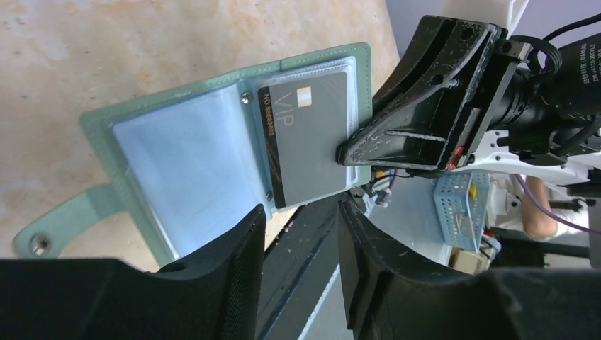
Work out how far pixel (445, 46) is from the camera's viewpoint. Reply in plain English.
From the lens, pixel (445, 46) is about 20.1 cm away.
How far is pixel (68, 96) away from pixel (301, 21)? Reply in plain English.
The distance from pixel (68, 96) to pixel (301, 21) is 28.2 cm.
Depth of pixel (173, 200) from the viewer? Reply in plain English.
The z-distance from the camera to pixel (173, 200) is 15.8 cm.
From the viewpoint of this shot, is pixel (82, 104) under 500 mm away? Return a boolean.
true
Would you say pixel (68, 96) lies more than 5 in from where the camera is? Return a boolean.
true
